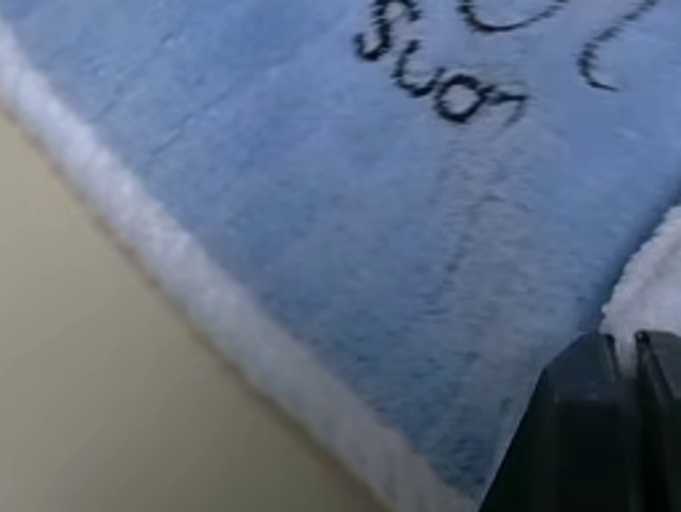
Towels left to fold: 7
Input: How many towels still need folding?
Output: There are 7 towels left to fold.
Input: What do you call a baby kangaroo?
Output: A joey.
Input: What is the direct line distance between the edging at (679, 263) and the spot at (417, 502)?
Output: 1.9 in.
Input: Give the depth of the edging at (679, 263) relative to the camera.
Output: 5.3 in.
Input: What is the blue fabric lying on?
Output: The blue fabric is lying on a plain beige surface.
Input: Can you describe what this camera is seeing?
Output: A close-up shows a soft blue cloth with a pale trim along its edge and dark lettering near the top, resting on a beige surface. Dark gripper jaws reach in from the bottom right, near a fluffy whitish patch. The picture is somewhat blurry.
